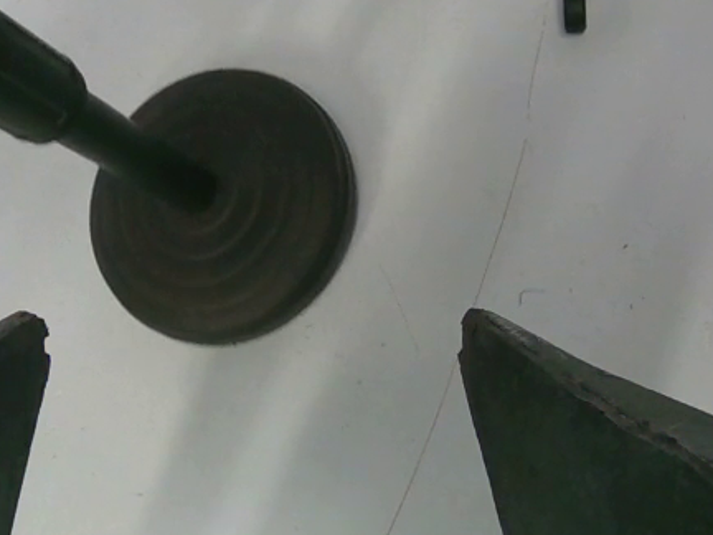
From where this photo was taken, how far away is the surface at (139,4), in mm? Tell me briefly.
The surface at (139,4) sits 350 millimetres from the camera.
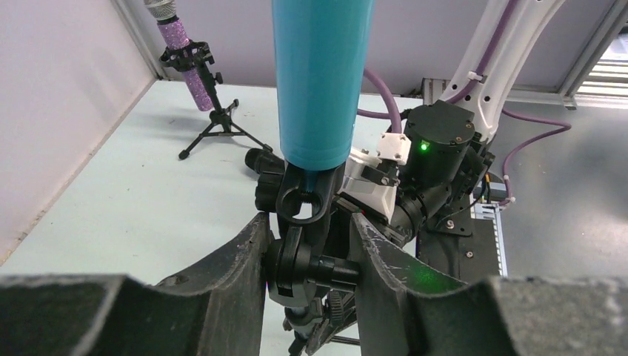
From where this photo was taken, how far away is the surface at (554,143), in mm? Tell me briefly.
The surface at (554,143) sits 610 millimetres from the camera.
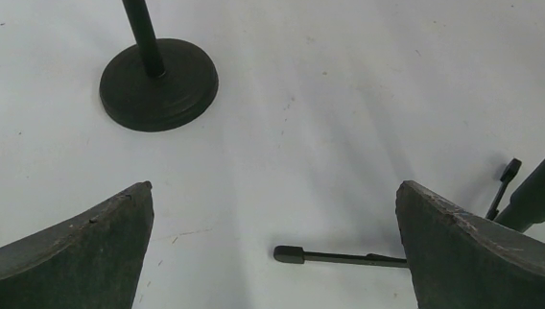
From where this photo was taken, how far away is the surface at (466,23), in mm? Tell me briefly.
The surface at (466,23) sits 453 millimetres from the camera.
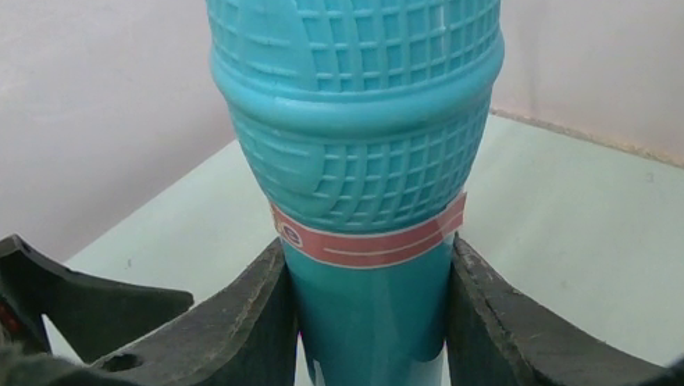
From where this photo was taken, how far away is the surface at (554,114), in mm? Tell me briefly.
The surface at (554,114) sits 715 millimetres from the camera.
